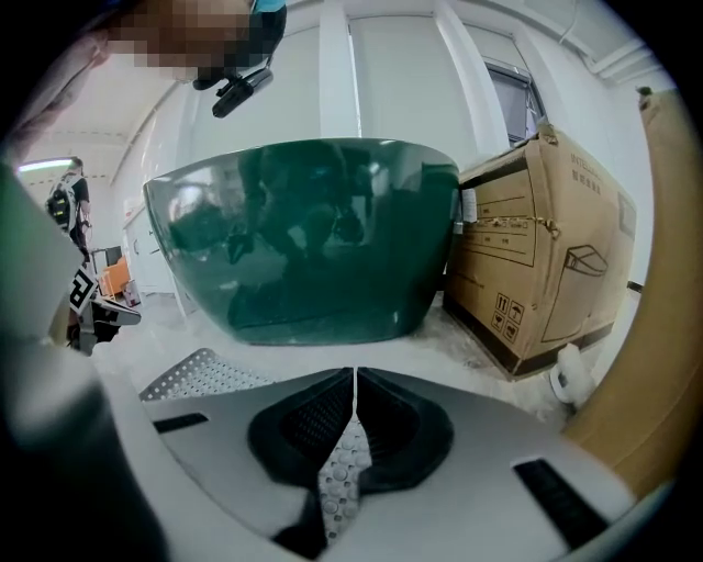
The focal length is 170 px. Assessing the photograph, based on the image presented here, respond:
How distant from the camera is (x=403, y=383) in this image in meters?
0.079

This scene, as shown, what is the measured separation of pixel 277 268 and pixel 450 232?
0.458 metres

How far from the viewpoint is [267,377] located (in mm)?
365

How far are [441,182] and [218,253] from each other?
56.9cm

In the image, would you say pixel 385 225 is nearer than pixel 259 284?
Yes

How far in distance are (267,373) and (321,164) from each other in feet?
1.668

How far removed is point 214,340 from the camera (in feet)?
1.712

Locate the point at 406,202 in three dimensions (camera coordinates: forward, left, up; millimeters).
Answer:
(331, -114, 182)

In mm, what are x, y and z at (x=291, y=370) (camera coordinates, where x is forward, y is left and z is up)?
(397, 165, -222)

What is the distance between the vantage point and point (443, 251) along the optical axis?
0.414m

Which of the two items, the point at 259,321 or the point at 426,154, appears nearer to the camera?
the point at 426,154

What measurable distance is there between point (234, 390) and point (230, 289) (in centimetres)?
26.0

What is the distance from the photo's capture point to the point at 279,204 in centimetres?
31.3

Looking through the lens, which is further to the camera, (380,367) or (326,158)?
(380,367)

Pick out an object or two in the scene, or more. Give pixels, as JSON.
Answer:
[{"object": "cardboard box", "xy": [539, 253]}]

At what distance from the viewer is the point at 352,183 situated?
0.307 m

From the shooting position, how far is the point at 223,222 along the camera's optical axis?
318 mm

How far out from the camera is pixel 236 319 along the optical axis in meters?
0.445
